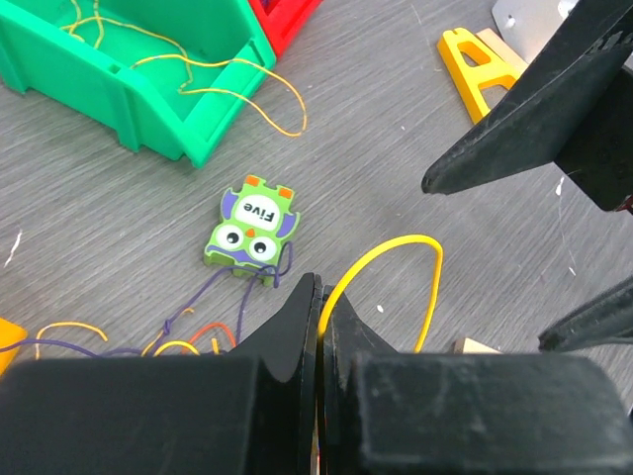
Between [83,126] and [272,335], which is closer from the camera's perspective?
[272,335]

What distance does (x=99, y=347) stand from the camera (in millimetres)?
256

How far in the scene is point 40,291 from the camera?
10.30 inches

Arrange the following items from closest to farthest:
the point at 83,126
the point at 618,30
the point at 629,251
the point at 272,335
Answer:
1. the point at 272,335
2. the point at 618,30
3. the point at 83,126
4. the point at 629,251

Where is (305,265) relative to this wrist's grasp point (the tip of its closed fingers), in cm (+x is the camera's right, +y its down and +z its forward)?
(-1.0, 0.2, 16.0)

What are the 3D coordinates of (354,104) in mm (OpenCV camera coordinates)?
(35, -120, 385)

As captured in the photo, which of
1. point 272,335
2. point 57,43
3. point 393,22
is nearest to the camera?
point 272,335

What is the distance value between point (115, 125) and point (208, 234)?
102mm

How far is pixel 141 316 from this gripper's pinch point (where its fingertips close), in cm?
16.6

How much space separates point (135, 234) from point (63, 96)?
0.370 feet

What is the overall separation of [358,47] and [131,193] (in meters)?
0.260

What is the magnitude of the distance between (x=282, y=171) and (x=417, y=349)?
0.551ft

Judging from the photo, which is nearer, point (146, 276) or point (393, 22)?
point (146, 276)

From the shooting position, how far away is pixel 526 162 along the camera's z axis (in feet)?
0.619

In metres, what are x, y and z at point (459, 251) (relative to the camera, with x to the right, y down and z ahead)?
(0.117, 0.012, 0.345)

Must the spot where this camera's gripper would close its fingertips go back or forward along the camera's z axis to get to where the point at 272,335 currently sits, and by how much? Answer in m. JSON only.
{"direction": "back", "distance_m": 0.057}

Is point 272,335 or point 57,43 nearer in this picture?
point 272,335

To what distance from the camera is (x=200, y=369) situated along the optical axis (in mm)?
34

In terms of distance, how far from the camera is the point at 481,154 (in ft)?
0.545

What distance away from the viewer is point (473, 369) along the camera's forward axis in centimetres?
3.3

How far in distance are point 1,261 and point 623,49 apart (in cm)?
33.5

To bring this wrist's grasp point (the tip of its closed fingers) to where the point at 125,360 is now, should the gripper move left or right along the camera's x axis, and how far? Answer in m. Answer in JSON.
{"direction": "left", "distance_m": 0.017}

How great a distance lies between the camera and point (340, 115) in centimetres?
37.6

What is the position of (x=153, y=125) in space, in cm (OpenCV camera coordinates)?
(-10.5, -7.3, 28.0)

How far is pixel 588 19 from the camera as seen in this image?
14.9 cm

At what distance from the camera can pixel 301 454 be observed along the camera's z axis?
6.3 centimetres
